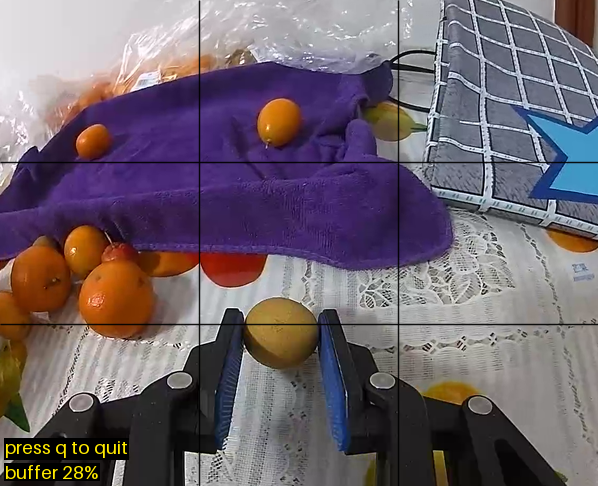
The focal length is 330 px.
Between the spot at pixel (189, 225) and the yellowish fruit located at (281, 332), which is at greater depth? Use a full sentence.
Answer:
Of the two, the spot at pixel (189, 225) and the yellowish fruit located at (281, 332), the farther is the spot at pixel (189, 225).
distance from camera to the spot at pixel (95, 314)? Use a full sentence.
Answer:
The range from the camera to the spot at pixel (95, 314) is 5.1 inches.
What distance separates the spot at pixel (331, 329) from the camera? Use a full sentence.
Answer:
Along the camera's viewing axis, the spot at pixel (331, 329) is 4.0 inches out.
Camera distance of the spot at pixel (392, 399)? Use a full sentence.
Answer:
The depth at the spot at pixel (392, 399) is 2.7 inches.
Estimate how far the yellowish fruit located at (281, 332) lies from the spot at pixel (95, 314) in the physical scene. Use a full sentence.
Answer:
The vector from the spot at pixel (95, 314) to the yellowish fruit located at (281, 332) has a length of 3.7 inches.
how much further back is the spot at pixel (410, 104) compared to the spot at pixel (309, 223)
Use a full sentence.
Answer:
The spot at pixel (410, 104) sits deeper in the scene than the spot at pixel (309, 223), by 4.5 inches.
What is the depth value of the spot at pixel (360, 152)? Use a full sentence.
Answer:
The depth at the spot at pixel (360, 152) is 6.4 inches.
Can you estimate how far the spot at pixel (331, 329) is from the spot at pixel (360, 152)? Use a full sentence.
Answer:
In the real scene, the spot at pixel (360, 152) and the spot at pixel (331, 329) are separated by 3.9 inches, point to point.
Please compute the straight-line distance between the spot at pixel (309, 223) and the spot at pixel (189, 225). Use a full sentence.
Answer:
The estimated distance from the spot at pixel (189, 225) to the spot at pixel (309, 223) is 2.6 inches.
